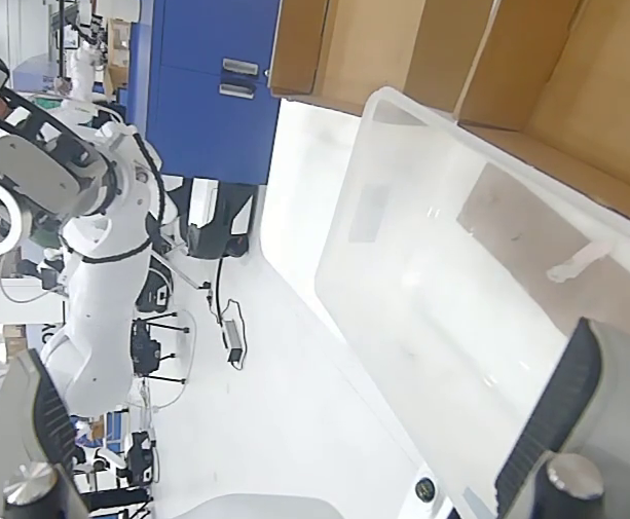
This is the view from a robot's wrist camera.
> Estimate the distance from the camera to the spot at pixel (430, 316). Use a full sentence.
The spot at pixel (430, 316) appears at a camera distance of 47.8 centimeters.
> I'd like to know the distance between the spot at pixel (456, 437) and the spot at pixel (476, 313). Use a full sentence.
distance from the spot at pixel (456, 437) to the spot at pixel (476, 313) is roughly 10.5 centimeters
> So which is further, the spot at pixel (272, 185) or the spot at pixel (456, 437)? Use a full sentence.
Looking at the spot at pixel (272, 185) and the spot at pixel (456, 437), the one further back is the spot at pixel (272, 185).
